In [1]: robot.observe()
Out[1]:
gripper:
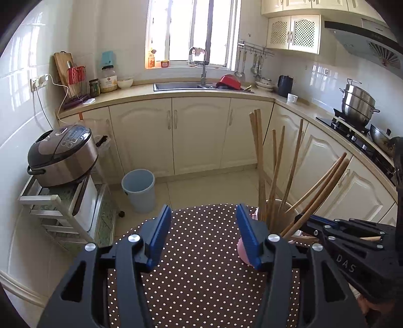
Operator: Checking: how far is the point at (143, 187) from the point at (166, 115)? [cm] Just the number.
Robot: 55.7
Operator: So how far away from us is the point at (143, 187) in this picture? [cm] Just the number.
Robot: 112.4
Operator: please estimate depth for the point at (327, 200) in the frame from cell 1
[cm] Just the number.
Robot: 76.9
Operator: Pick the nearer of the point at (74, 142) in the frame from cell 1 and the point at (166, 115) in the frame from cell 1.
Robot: point at (74, 142) in the frame from cell 1
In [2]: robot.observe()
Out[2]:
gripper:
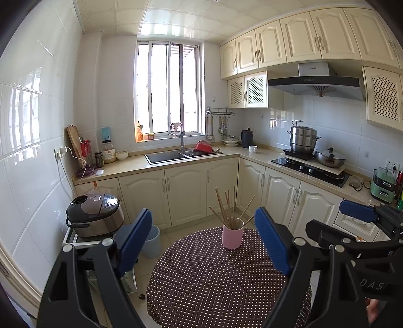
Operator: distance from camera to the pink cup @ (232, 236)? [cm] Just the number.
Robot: 53.7
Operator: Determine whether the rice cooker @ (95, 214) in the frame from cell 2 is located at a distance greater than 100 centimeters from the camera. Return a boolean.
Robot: False
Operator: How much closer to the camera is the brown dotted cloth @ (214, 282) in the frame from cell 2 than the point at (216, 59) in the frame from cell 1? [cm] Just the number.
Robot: 98.2
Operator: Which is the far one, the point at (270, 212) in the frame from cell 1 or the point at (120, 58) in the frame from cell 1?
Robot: point at (120, 58) in the frame from cell 1
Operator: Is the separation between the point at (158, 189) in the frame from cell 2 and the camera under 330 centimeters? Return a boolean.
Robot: True
